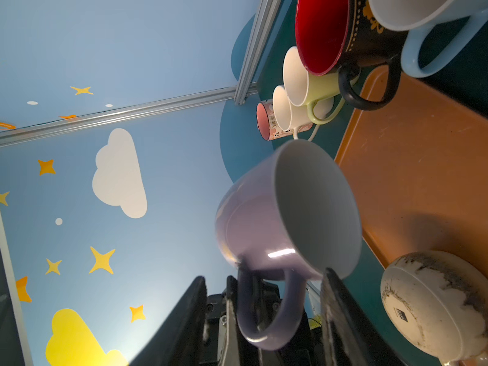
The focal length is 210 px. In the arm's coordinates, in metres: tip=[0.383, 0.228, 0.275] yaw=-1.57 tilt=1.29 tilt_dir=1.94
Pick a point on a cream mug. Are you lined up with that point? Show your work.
Cream mug: at (436, 304)
Where the gripper would land if it went straight down: right of the image
Error right in the image ≈ 0.039 m, after correcting for the viewing angle (in raw pixels, the point is left of the landing spot)
Error up in the image ≈ -0.142 m
Image right, in the arm's axes = (cos(yaw), sin(yaw)) = (cos(-1.57), sin(-1.57)) = (0.001, -1.000)
Image up, in the arm's axes = (-sin(yaw), cos(yaw)) = (1.000, 0.001)
Move = error right × image right + error up × image up = 0.039 × (0.001, -1.000) + (-0.142) × (1.000, 0.001) = (-0.142, -0.039) m
New position = tip + move = (0.383, 0.228) + (-0.142, -0.039) = (0.241, 0.189) m
Length of the move = √((-0.142)² + (-0.039)²) = 0.147 m
Lined up (within 0.02 m)? 0.147 ≥ 0.02, so no
